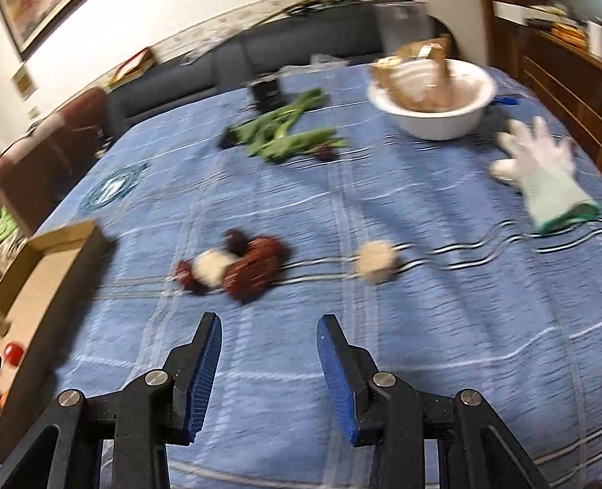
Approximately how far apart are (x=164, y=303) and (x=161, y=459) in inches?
7.99

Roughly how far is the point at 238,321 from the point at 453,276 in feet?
0.501

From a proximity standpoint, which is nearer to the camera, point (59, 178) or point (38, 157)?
point (38, 157)

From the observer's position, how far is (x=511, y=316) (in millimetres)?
152

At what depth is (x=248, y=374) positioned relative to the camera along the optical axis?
6.80 inches

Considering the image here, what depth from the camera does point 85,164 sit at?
1371 mm

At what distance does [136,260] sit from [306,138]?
23.5 centimetres

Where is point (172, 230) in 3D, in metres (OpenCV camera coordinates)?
(-0.135, -0.015, 0.296)

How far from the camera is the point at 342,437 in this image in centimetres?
13.4

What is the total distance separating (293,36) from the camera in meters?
1.049

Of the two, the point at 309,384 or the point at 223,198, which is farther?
the point at 223,198

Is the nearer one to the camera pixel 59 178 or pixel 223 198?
pixel 223 198

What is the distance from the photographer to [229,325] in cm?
20.3

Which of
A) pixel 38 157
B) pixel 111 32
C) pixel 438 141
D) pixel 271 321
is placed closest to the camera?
pixel 271 321

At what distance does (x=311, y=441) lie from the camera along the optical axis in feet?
0.444

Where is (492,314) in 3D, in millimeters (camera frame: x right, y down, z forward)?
(123, 44, 159)

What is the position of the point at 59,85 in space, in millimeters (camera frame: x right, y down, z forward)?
(-1793, -1237, 1472)

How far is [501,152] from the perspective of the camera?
256mm

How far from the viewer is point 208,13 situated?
1.169 metres

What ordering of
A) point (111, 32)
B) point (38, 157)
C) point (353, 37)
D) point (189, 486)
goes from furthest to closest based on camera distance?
1. point (111, 32)
2. point (38, 157)
3. point (353, 37)
4. point (189, 486)

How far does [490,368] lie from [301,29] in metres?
1.334

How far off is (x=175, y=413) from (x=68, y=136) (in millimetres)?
1892

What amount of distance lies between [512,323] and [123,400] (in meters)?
0.200
